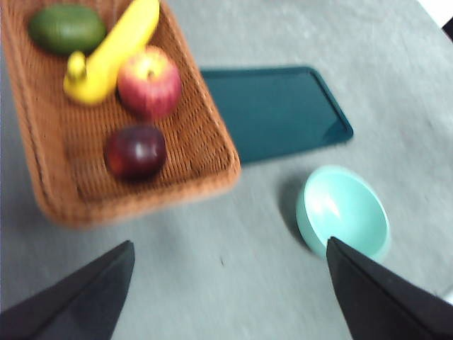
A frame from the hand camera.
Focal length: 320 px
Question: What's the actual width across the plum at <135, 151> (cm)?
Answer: 7

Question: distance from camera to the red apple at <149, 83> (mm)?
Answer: 350

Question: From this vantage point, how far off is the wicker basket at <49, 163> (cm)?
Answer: 29

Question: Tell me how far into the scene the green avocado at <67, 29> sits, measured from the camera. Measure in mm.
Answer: 368

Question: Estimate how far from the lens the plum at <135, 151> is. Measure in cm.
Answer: 32

